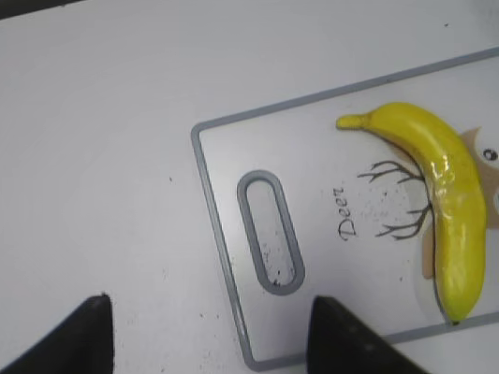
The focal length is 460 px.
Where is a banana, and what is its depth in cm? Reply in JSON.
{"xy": [446, 162], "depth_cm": 35.5}
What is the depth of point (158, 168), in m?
0.419
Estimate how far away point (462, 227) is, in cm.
34.9
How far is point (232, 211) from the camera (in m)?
0.401
